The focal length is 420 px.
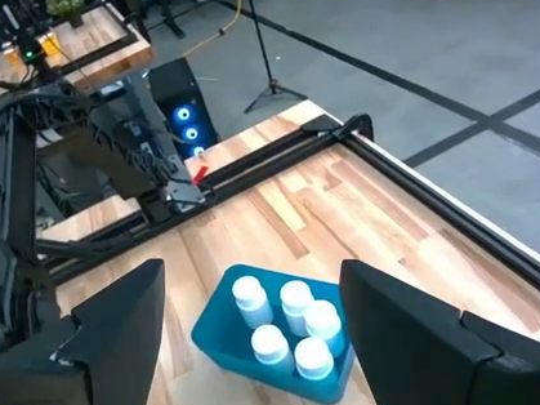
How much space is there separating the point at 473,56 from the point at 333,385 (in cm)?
266.7

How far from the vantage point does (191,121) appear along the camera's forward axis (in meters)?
2.143

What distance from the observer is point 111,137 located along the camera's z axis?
20.59 inches

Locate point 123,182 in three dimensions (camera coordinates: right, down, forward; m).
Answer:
(-0.225, -0.031, 0.622)

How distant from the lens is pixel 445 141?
6.931ft

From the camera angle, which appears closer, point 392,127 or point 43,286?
point 43,286

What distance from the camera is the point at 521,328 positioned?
0.498 metres

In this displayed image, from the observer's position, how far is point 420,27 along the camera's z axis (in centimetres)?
305.6

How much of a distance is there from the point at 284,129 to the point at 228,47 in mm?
3109

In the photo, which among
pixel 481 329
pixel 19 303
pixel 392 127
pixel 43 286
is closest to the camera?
pixel 481 329

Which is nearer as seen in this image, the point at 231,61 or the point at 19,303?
the point at 19,303

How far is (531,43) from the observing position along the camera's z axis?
8.376 feet

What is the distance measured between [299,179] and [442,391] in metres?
0.711

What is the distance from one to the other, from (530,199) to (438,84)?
3.223 ft

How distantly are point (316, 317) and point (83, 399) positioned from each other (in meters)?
0.444

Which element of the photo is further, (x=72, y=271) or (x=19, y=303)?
(x=72, y=271)

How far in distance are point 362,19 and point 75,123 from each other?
3.399 meters

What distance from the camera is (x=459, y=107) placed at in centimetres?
227.9

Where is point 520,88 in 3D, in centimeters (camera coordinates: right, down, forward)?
(125.4, -57.5, 227.7)

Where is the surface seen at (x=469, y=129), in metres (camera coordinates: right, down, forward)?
(0.948, -0.348, 2.131)

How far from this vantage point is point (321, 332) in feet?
1.548

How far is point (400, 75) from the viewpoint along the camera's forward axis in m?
2.655

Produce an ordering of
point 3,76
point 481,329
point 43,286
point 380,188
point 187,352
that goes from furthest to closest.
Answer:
1. point 3,76
2. point 380,188
3. point 187,352
4. point 43,286
5. point 481,329
